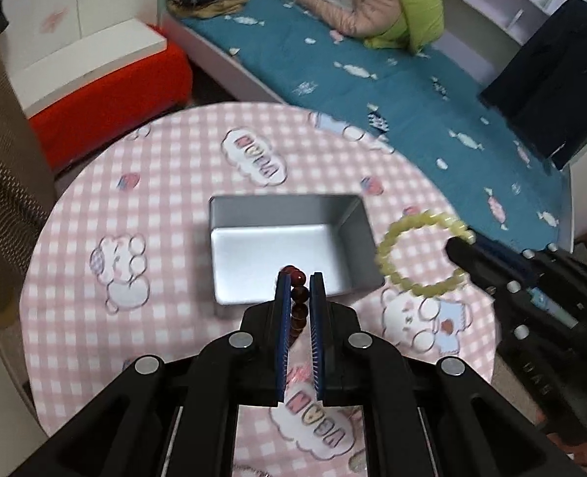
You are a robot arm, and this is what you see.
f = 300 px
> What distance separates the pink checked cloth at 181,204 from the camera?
30.9 cm
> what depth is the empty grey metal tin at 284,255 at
31.2 cm
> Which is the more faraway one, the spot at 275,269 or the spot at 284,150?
The spot at 284,150
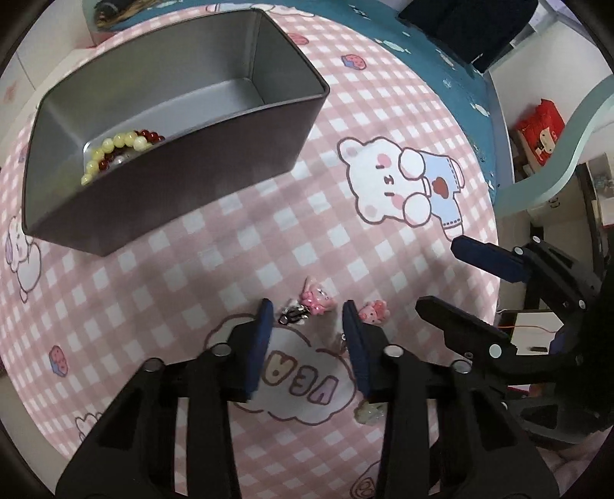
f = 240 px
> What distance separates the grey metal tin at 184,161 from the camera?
7.7 cm
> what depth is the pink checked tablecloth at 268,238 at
13.3 cm
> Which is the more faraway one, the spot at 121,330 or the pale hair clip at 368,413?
The pale hair clip at 368,413
